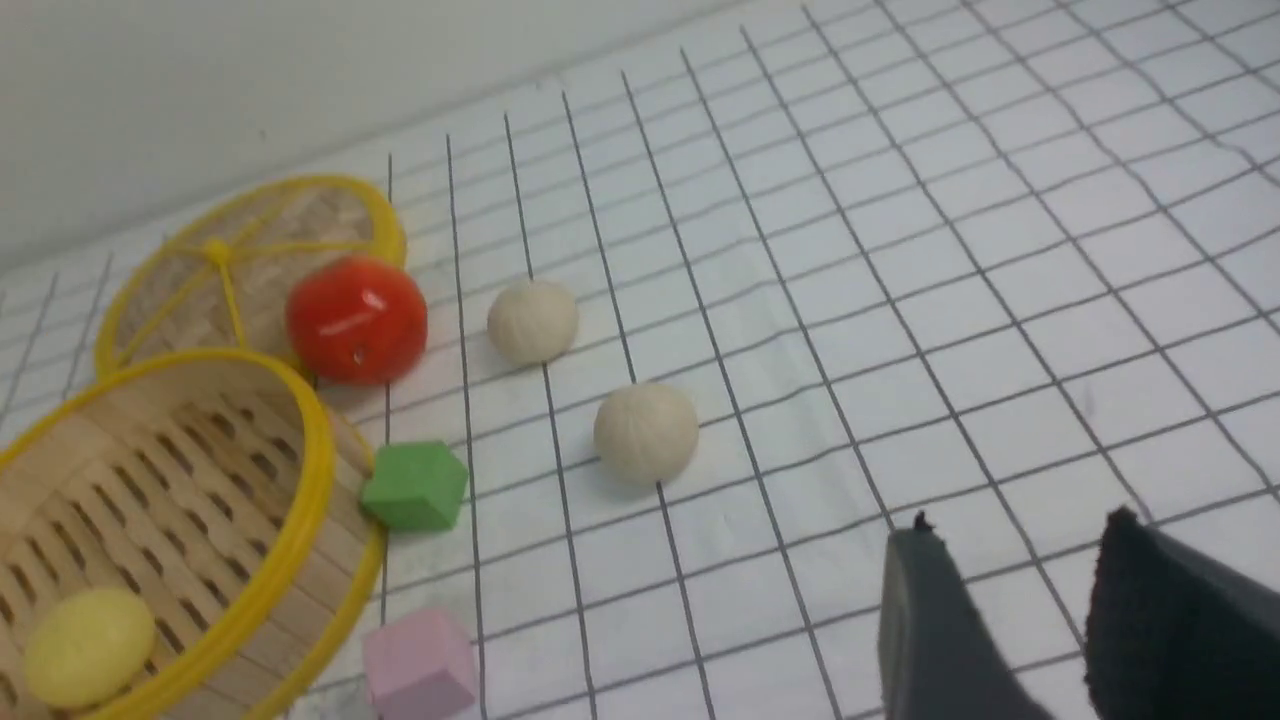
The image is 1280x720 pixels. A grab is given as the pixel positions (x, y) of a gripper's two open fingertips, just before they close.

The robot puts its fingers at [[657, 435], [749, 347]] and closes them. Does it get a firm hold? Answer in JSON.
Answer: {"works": false, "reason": "finger_hits_object"}

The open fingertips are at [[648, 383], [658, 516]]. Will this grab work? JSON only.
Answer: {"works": true}

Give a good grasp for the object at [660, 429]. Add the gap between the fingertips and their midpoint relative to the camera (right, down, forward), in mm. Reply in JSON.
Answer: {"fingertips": [[600, 488], [702, 400]], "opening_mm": 68, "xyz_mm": [-4, 33, 449]}

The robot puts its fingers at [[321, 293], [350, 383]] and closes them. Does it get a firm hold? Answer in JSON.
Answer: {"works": true}

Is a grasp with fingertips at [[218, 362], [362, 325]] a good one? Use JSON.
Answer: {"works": false, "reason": "finger_hits_object"}

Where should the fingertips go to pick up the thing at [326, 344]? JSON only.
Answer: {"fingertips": [[284, 348], [430, 287]]}

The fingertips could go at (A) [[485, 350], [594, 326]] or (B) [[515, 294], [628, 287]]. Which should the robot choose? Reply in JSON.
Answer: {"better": "A", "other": "slips"}

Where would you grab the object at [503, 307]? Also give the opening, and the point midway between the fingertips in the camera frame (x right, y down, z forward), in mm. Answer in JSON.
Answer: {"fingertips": [[474, 348], [607, 316]], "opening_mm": 82, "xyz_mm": [-69, -25, 523]}

